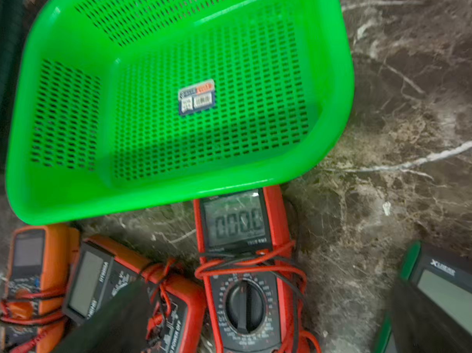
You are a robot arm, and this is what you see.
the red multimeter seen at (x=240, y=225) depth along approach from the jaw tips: 11.2 cm
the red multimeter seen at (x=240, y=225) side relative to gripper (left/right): left
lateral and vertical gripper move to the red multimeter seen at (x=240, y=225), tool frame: left: 2.4 cm / down: 6.9 cm
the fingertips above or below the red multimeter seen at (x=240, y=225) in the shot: below
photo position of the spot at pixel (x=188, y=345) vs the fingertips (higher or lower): lower
